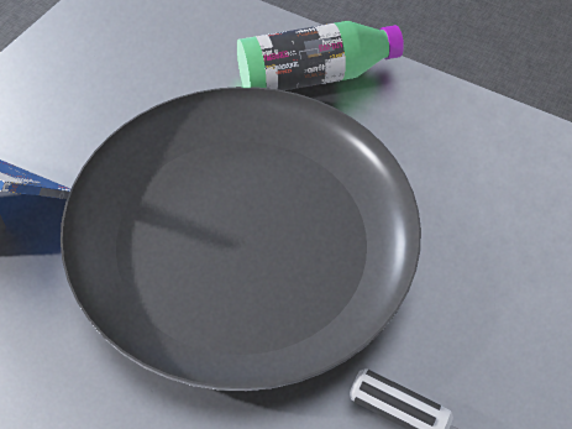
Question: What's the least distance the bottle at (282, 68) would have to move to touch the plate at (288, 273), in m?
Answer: 0.006 metres.

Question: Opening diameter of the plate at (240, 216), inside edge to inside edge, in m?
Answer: 0.272 metres.

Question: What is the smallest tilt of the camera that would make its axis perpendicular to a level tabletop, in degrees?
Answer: 34°.

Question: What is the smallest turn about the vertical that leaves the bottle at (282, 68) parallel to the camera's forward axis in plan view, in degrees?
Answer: 72°.

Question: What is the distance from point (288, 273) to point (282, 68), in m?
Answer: 0.191 metres.

